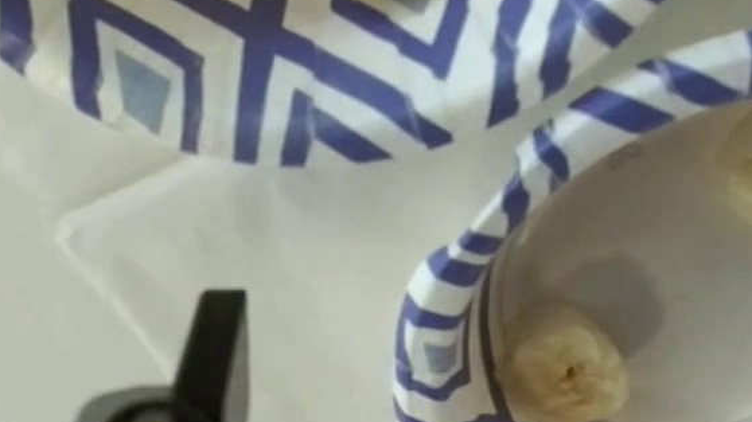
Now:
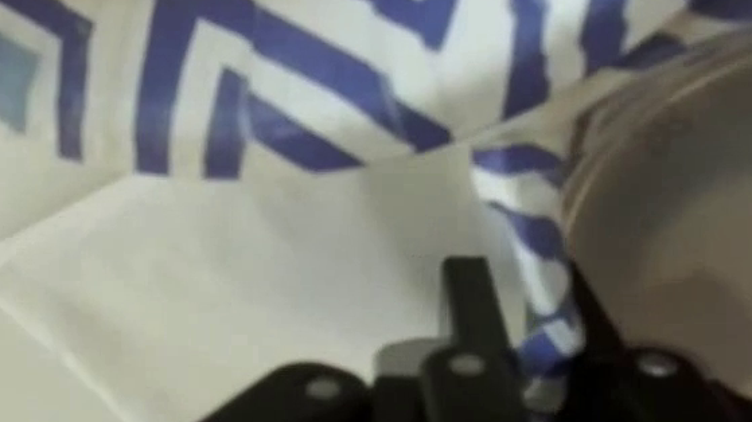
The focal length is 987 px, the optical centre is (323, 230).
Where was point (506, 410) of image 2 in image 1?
on the gripper
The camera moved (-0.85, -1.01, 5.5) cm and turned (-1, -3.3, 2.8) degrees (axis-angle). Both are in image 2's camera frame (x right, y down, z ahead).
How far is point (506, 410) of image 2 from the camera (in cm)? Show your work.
Same point in image 1: it moves with the camera, so can't triangulate
Depth ~ 11.7 cm
